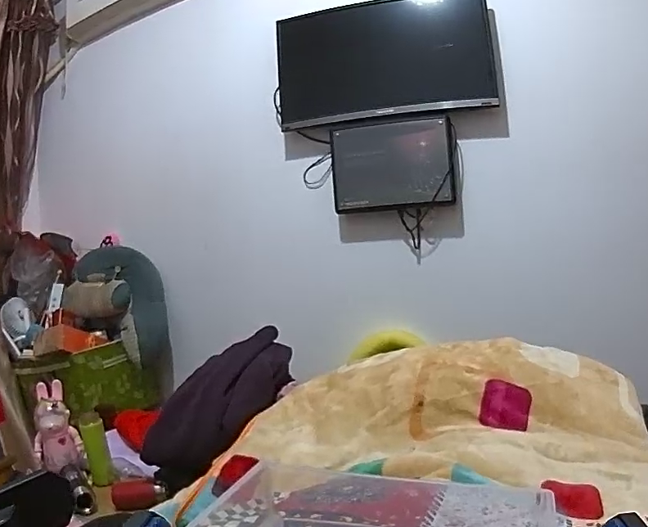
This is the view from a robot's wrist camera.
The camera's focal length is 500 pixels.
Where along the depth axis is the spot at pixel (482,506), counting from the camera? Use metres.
0.36
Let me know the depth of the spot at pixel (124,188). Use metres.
2.03
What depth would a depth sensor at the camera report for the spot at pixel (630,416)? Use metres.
0.73
